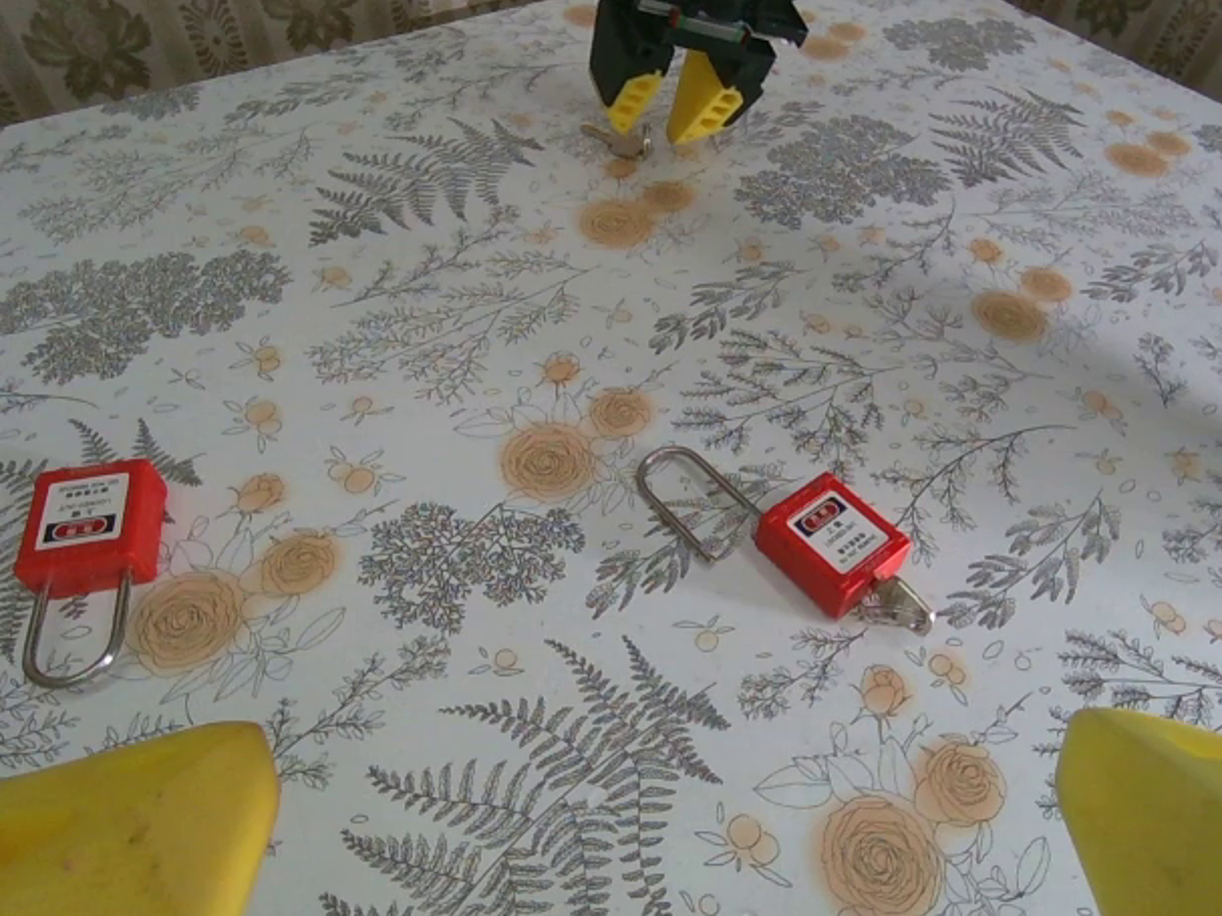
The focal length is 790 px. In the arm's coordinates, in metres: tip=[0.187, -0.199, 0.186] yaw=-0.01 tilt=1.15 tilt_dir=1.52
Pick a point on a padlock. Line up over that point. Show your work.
Padlock: pixel (91, 538)
Where the gripper would land: below the picture
Offset right in the picture ≈ -0.191 m
Offset up in the picture ≈ 0.125 m
Picture right, in the arm's axes = (cos(yaw), sin(yaw)) = (cos(-0.01), sin(-0.01)) = (1.000, -0.010)
Picture up, in the arm's axes = (-sin(yaw), cos(yaw)) = (0.010, 1.000)
Move = offset right * picture right + offset up * picture up = -0.191 * (1.000, -0.010) + 0.125 * (0.010, 1.000) = (-0.190, 0.127) m
Target = tip + move = (0.187, -0.199) + (-0.190, 0.127) = (-0.003, -0.072) m
Distance to move = sqrt((-0.190)^2 + 0.127^2) = 0.229 m
Lined up to begin with (within 0.02 m)? 0.229 >= 0.02, so no
